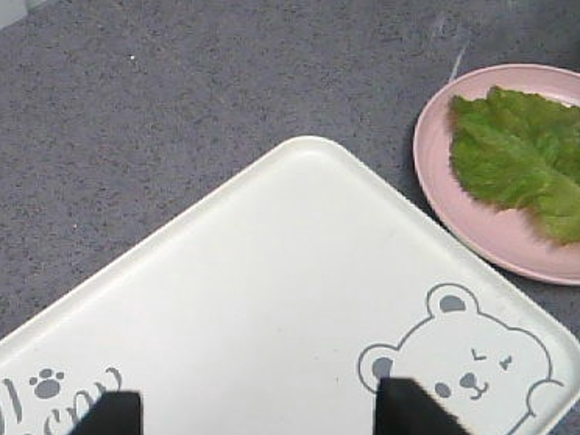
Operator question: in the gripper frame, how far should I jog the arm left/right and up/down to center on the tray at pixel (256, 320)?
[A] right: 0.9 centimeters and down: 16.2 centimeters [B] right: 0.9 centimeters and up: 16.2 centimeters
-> A
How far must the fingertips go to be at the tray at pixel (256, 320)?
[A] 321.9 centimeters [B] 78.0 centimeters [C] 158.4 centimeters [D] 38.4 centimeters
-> D
